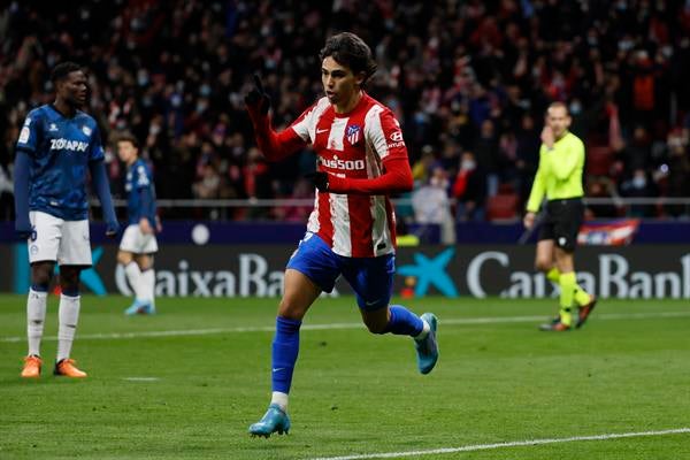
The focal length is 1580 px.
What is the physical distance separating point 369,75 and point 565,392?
11.2ft

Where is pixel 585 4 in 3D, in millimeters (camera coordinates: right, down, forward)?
(4748, -4454, 31078)

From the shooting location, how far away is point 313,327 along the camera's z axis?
18906mm

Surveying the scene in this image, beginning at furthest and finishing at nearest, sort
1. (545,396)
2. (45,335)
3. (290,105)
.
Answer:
(290,105), (45,335), (545,396)

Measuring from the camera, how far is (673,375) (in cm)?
1290

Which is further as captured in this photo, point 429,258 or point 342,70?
point 429,258

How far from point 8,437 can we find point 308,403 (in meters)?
2.61

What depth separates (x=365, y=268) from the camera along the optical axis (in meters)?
9.57

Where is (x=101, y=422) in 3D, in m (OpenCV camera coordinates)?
(-1.50, 1.19, 9.70)

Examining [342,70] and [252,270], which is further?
[252,270]

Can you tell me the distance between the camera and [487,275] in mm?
26156

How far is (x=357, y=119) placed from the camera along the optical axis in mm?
9359

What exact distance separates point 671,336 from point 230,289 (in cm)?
1114

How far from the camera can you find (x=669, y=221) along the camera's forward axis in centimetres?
2630

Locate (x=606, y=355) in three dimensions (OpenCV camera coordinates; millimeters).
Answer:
(2469, 1188, 14883)

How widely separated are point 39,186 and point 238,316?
8492 millimetres

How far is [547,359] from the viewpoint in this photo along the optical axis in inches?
573

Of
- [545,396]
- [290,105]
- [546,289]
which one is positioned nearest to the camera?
[545,396]

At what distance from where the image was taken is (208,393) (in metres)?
11.5

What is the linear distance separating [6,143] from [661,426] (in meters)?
23.0

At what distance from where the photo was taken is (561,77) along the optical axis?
97.3ft

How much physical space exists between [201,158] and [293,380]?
1832 centimetres

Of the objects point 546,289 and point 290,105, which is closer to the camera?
point 546,289
